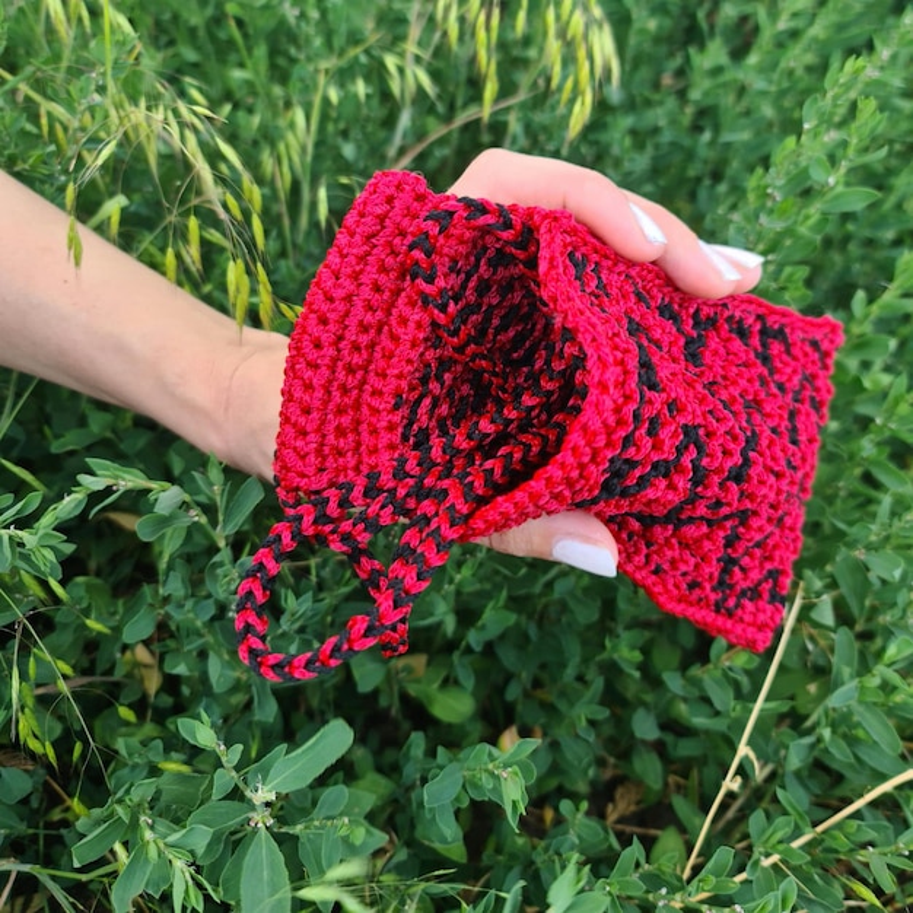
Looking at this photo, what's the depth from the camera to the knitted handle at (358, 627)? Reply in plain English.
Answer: Looks like 297 millimetres.
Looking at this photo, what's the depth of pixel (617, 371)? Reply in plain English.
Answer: Looks like 298 millimetres.
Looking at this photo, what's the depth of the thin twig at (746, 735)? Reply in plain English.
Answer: Looks like 366 millimetres.
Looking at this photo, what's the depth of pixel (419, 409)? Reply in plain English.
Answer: Looks like 327 millimetres.
